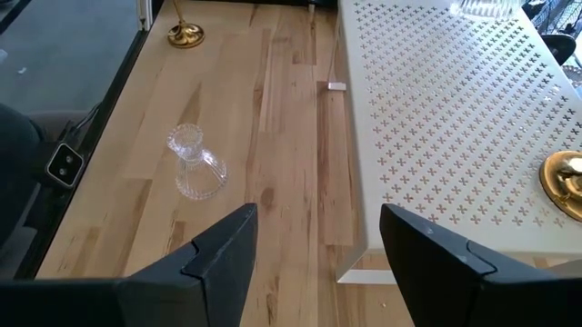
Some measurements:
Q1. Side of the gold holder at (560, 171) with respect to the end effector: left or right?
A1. right

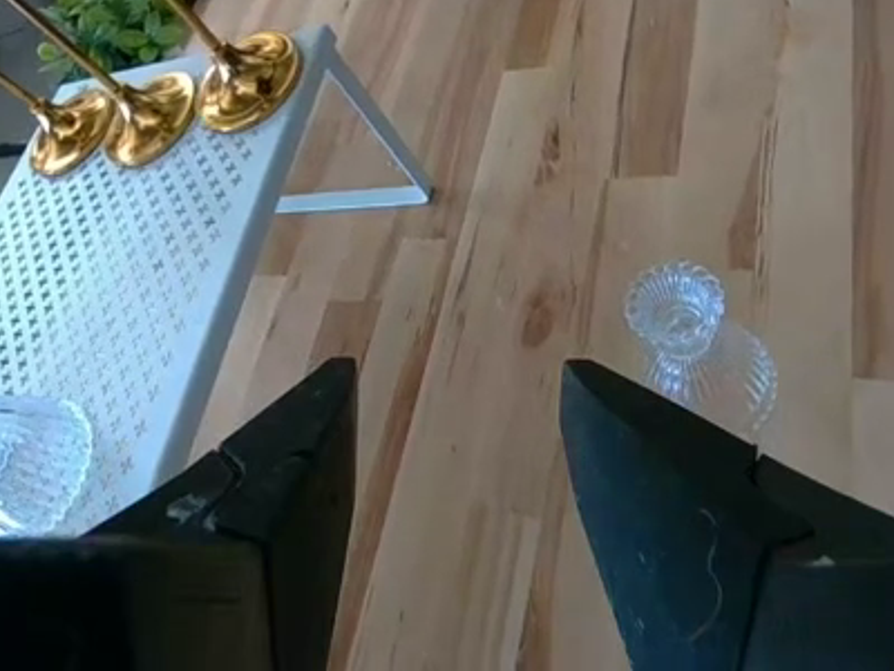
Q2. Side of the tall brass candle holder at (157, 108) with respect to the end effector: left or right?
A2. left

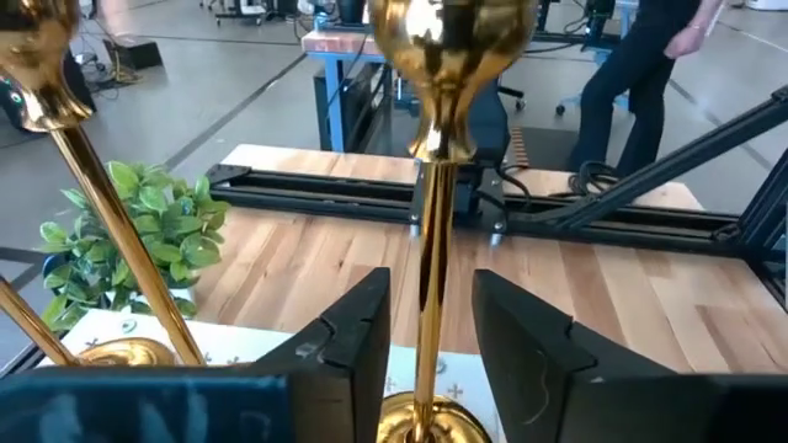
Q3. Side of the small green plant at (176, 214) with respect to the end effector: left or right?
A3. left

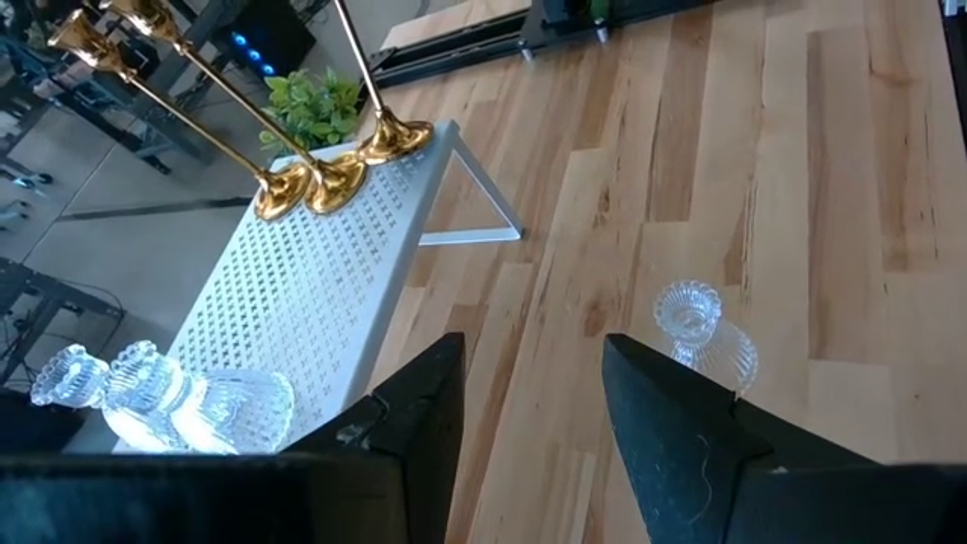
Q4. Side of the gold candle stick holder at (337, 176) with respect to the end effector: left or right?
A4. left

